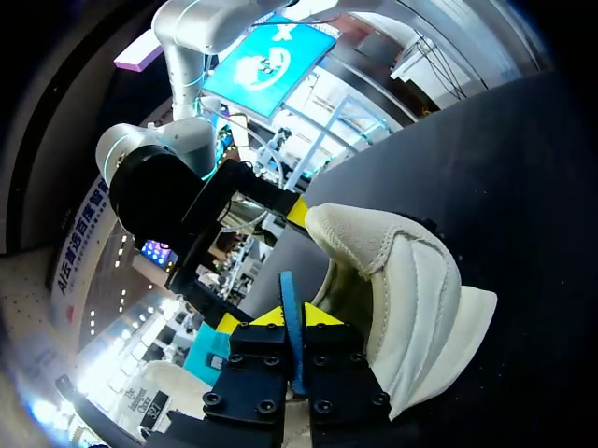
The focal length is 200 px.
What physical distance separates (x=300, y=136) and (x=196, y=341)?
4.185 metres

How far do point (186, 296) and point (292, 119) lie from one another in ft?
13.102

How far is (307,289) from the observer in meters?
0.356

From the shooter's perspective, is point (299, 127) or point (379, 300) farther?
point (299, 127)

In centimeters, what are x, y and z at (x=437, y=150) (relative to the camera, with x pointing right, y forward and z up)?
(18.3, 19.6, 10.2)

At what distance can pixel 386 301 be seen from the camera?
7.3 cm

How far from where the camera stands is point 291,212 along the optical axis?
149 mm

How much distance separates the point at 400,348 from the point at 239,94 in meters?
1.608

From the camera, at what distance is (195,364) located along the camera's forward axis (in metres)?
0.318

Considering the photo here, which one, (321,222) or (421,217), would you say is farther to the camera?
(421,217)

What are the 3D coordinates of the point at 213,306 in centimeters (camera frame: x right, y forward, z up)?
(-7.2, 15.0, -6.7)

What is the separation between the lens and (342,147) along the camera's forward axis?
3.858 m

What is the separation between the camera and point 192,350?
13.88 inches

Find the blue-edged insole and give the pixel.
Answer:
[288,318]

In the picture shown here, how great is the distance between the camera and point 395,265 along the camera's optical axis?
0.072 meters

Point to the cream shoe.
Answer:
[407,279]

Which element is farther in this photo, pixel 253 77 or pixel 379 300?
pixel 253 77

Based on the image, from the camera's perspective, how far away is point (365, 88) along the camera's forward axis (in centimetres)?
140.8

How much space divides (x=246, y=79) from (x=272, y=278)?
1.426 metres
